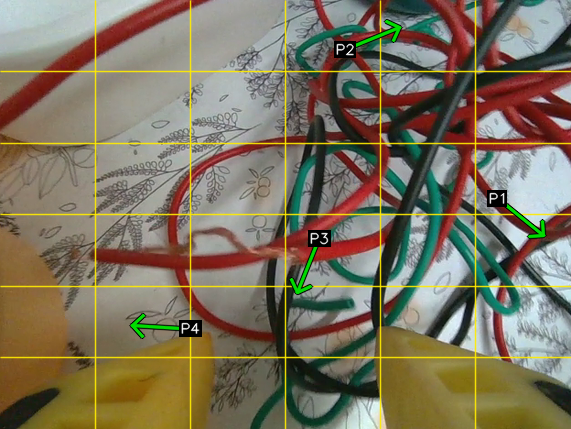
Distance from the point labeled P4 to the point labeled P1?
150 mm
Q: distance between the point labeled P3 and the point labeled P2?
147 mm
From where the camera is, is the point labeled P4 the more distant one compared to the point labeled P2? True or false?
false
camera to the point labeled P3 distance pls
135 mm
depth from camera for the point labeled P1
127 mm
